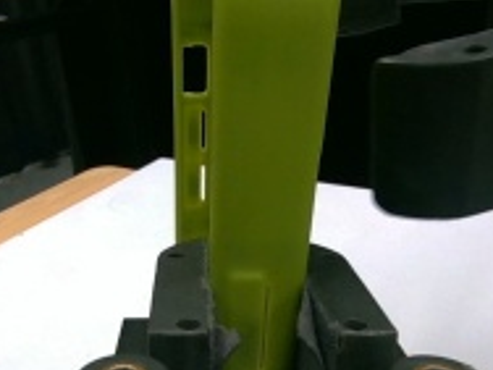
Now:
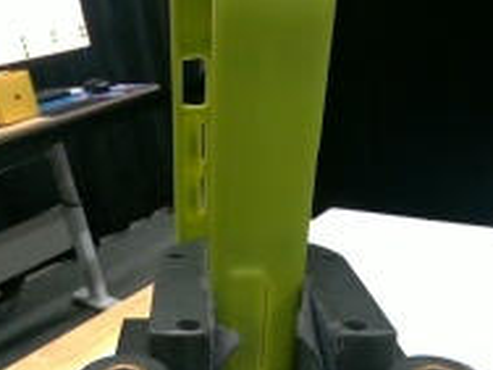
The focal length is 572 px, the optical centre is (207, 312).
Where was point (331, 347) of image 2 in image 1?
on the gripper
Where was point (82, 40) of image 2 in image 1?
out of view
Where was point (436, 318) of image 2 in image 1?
hidden
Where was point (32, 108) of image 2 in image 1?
out of view
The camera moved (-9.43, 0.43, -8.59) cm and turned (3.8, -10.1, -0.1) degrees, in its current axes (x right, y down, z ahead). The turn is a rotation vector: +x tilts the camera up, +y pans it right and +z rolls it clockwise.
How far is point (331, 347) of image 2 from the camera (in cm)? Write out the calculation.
Same point in image 1: it moves with the camera, so can't triangulate
Depth ≈ 8.3 cm
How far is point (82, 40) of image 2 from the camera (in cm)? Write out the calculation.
Same point in image 1: out of view, so can't triangulate
Depth ≈ 178.5 cm
